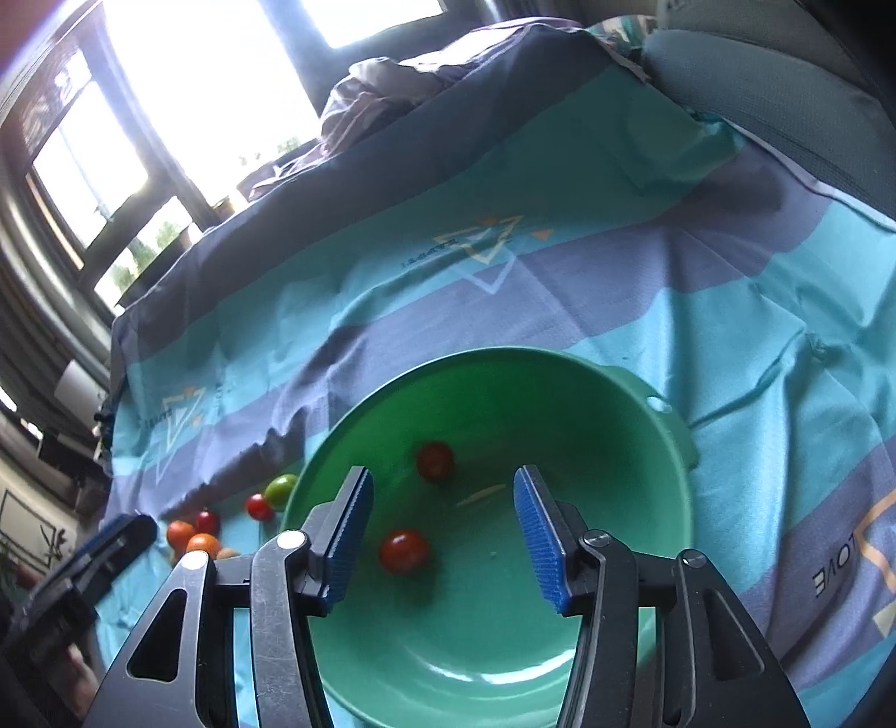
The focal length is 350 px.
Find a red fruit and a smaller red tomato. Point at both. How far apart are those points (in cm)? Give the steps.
Red fruit: at (434, 458), depth ≈ 22.7 cm
Smaller red tomato: at (206, 522), depth ≈ 28.9 cm
Gap across the image ≈ 27.2 cm
Depth gap = 28.9 − 22.7 = 6.2 cm
Distance = √(gap across the image² + depth gap²) = √(27.2² + 6.2²) = 27.9 cm
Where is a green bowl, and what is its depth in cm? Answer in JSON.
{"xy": [455, 643], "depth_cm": 16.2}
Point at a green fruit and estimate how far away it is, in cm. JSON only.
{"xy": [278, 491], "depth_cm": 26.2}
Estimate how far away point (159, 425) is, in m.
0.497
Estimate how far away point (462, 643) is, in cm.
16.1
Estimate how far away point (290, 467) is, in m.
0.296
